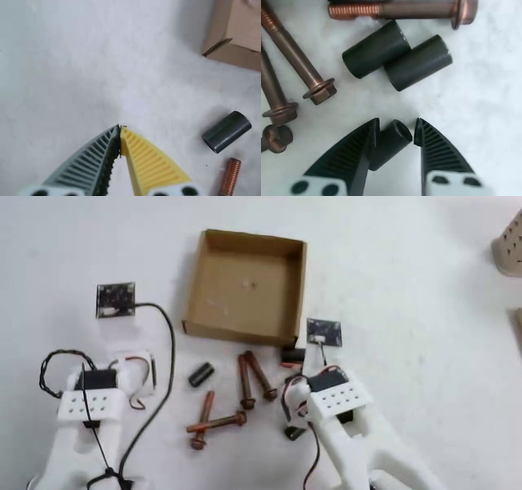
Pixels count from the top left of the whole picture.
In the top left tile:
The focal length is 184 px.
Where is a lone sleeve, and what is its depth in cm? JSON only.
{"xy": [226, 131], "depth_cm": 14.1}
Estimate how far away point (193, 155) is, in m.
0.156
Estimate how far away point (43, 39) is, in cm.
16.4
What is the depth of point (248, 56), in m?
0.129
